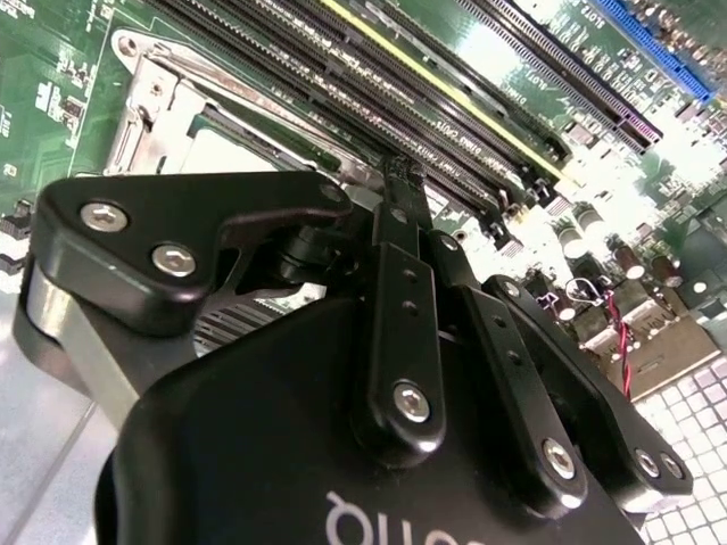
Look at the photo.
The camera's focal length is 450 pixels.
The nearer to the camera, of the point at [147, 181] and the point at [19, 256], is the point at [147, 181].
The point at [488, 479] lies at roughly 73 mm from the camera.
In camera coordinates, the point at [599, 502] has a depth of 80 mm.
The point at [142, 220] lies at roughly 77 mm from the camera.
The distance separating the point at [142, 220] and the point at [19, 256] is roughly 127 mm.
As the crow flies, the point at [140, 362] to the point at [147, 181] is 36 mm.
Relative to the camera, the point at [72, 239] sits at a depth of 67 mm.
